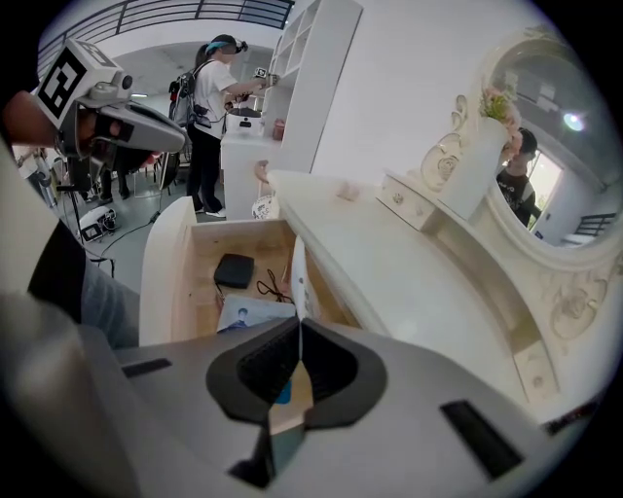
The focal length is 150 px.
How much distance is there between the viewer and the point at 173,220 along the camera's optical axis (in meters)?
0.20

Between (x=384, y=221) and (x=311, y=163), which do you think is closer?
(x=384, y=221)

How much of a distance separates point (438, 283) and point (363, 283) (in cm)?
15.7

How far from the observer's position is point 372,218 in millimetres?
290

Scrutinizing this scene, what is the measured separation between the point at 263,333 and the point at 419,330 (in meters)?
0.16

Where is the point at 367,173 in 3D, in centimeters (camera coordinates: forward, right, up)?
(58.0, 27.4, 33.1)

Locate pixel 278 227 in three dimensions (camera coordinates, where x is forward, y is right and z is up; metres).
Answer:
(0.316, -0.058, 0.046)

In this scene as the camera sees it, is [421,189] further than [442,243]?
No

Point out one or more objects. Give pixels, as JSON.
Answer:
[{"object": "person", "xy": [210, 106]}]

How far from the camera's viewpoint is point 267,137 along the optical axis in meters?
1.09

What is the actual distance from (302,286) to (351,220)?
18.1 cm

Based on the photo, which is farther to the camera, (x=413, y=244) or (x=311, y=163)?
(x=311, y=163)

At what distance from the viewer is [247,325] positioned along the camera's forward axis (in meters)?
0.20

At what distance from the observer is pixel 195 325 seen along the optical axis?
0.578 feet

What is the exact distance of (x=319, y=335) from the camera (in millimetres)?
83

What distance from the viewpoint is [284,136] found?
0.76m

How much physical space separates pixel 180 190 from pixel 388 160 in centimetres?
232.1

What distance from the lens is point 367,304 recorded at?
136 mm
